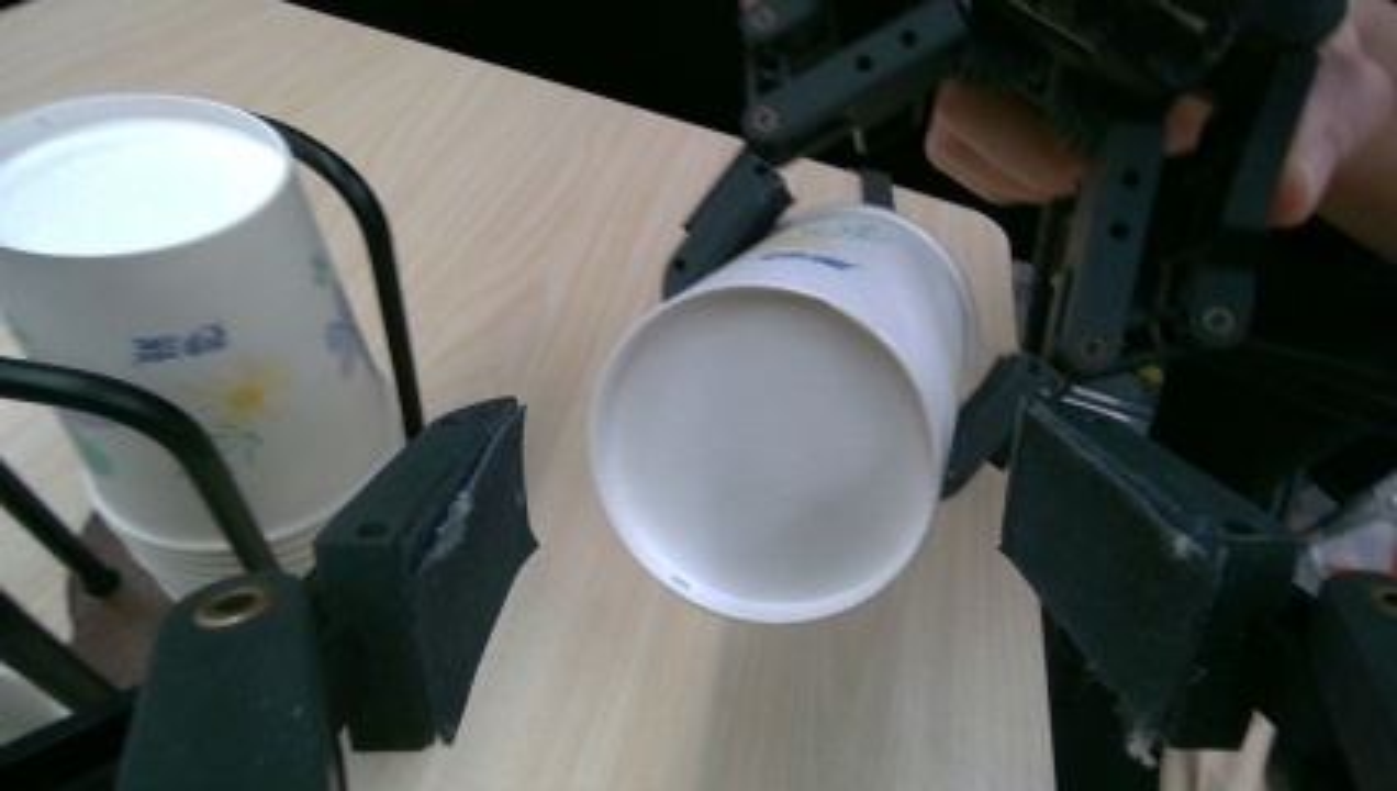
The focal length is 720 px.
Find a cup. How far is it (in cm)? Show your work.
Location: (779, 393)
Edge pixels: (709, 277), (897, 571)
Size in the image = sqrt((897 - 709)^2 + (571 - 277)^2) = 349 px
Physical size ≈ 5.1 cm
Depth = focal length * physical size / size in the image = 720 * 5.1 / 349 = 10.5 cm
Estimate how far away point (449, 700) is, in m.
0.07
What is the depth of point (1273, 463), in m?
0.39
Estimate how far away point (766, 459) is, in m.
0.11
